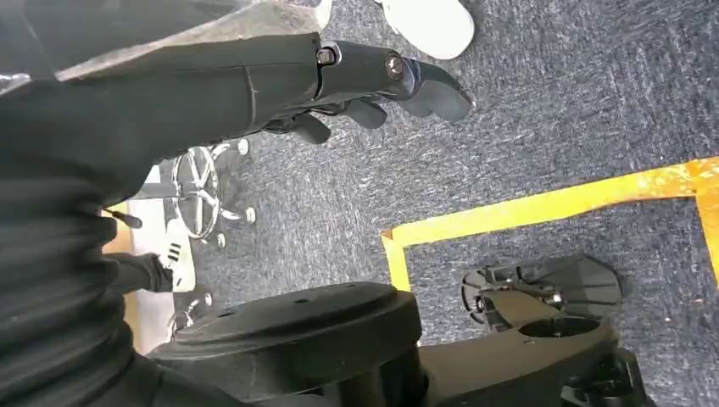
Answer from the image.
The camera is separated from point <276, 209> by 958 millimeters.
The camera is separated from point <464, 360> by 172 millimeters.
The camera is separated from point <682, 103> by 437 millimeters.
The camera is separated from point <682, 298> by 434 millimeters.
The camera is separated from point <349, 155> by 794 millimeters.
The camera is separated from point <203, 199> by 1172 millimeters.
